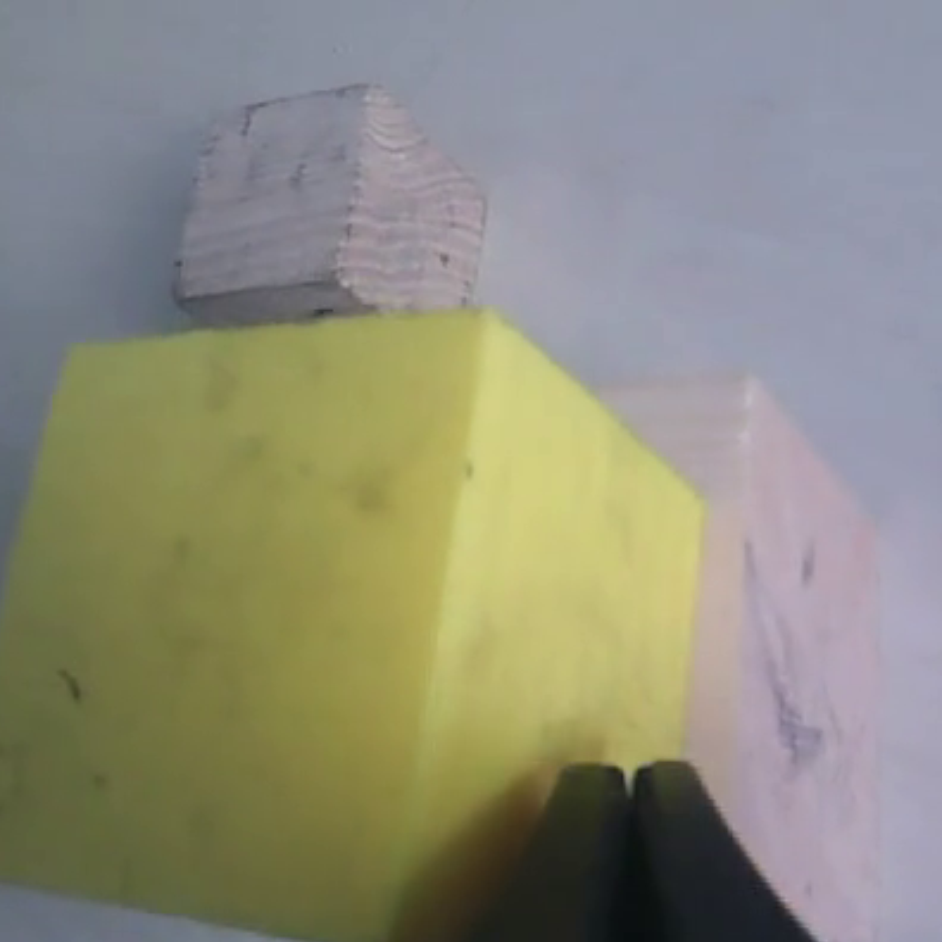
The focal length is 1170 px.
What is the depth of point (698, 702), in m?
0.16
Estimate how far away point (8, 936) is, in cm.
31.0
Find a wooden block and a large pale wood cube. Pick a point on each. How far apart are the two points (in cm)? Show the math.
Wooden block: pixel (329, 208), depth ~ 26.1 cm
Large pale wood cube: pixel (786, 641), depth ~ 17.6 cm
Difference in the image plane ~ 12.5 cm
Depth difference = 26.1 - 17.6 = 8.5 cm
Straight-line distance = sqrt(difference in the image plane**2 + depth difference**2) = sqrt(12.5**2 + 8.5**2) = 15.1 cm
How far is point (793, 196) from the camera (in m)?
0.27
